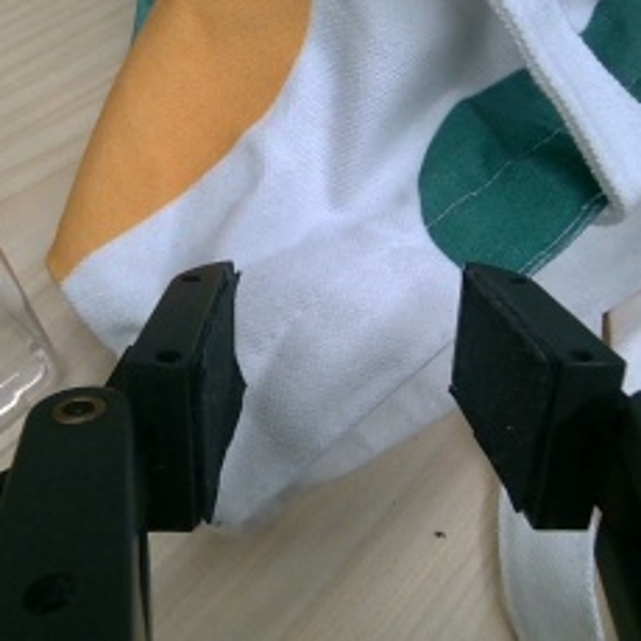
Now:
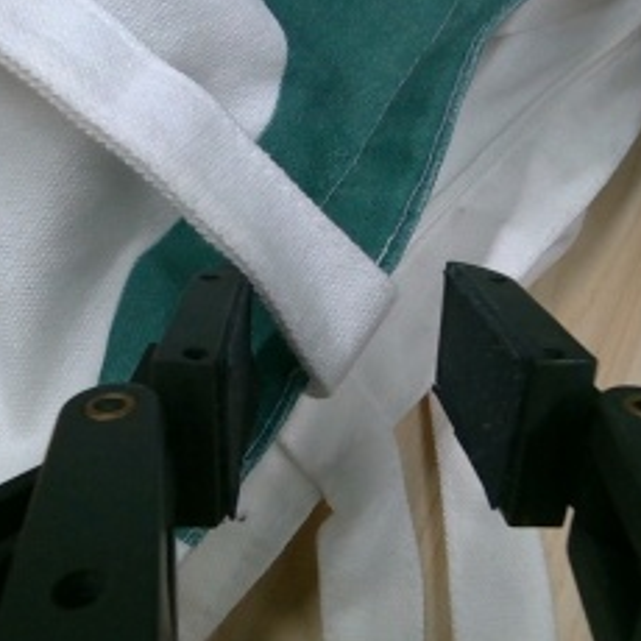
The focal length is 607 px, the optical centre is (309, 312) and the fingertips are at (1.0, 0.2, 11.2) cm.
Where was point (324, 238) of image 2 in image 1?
[622, 102]
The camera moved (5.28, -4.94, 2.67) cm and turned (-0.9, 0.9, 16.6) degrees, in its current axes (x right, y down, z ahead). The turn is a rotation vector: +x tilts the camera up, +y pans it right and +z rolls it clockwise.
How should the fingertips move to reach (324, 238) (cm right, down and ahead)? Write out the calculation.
In image 1: (622, 102)
Lens distortion: small
Without the rotation = (622, 102) rotated by (0.9, -0.9, -16.6) degrees = (538, 13)
Parallax in y = 13 − 238 = -225 px
Pixels from centre = 13 − 312 = -299 px
Depth = (focal length × move down − pixels from centre × move ahead) / parallax = (607 × (-4.94) − (-299) × 2.67) / (-225) = (-2998.58 − (-798.33)) / (-225) = -2200.25 / (-225) = 9.8 cm
Right of the camera = (x − centre x) × depth / focal length = (324 − 309) × 9.8 / 607 = 0.2 cm
Down from the camera = (y − centre y) × depth / focal length = (238 − 312) × 9.8 / 607 = -1.2 cm
From the fingertips = (right, down, depth) − fingertips = (0.2, -1.2, 9.8) − (1.0, 0.2, 11.2) = (-0.8, -1.4, -1.4) cm
If I closed now, would that point be between the fingertips? maybe
